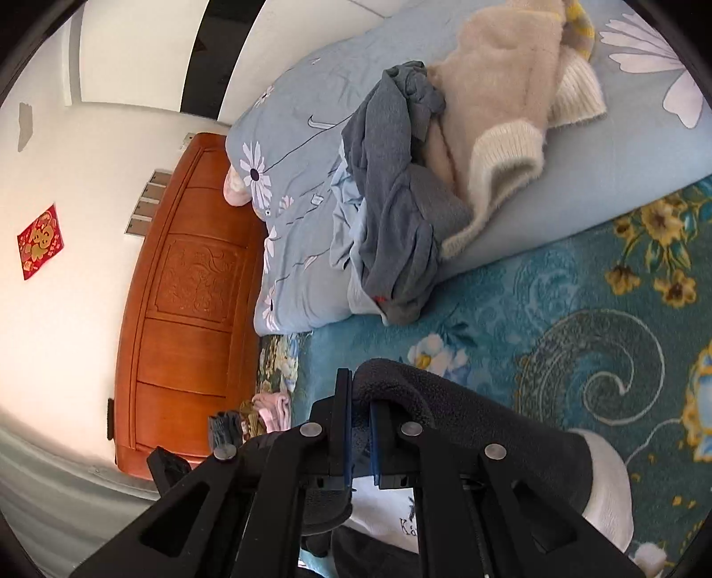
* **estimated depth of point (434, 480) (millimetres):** 54
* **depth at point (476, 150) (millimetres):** 175
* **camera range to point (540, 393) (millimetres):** 189
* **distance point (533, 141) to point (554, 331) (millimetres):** 157
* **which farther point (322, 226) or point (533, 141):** point (322, 226)
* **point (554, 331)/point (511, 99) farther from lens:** point (554, 331)
